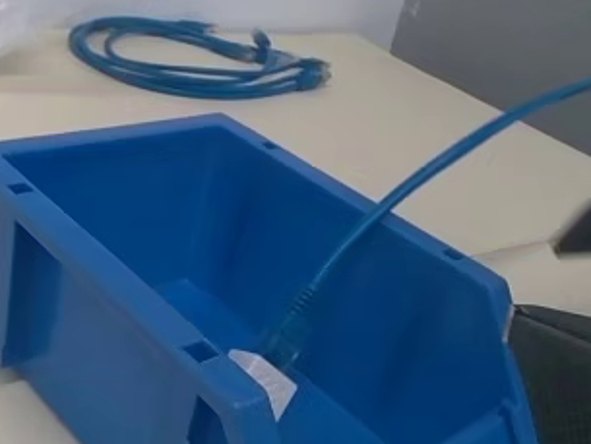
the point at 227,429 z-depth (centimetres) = 17.6
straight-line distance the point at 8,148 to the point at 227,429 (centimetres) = 14.7
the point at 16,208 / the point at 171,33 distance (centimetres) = 53.1
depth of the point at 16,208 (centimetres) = 23.2
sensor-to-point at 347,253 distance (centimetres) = 28.7
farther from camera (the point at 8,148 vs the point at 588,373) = point at 8,148
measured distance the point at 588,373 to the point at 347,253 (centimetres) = 20.1
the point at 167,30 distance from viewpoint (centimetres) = 73.1
